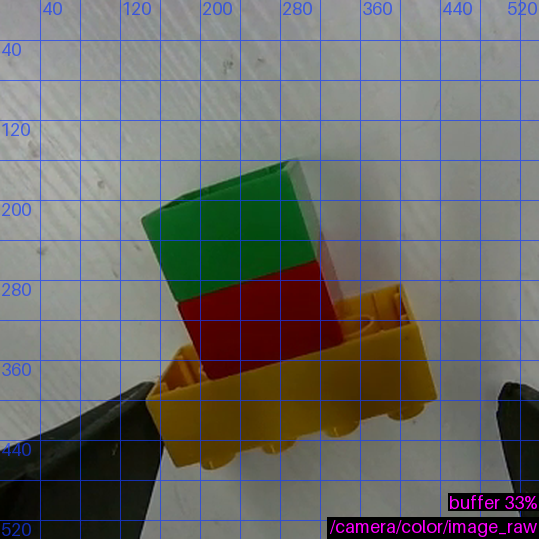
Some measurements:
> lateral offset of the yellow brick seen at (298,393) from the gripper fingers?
0.6 centimeters to the left
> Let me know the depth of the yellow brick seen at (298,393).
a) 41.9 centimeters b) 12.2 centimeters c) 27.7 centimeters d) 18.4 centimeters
b)
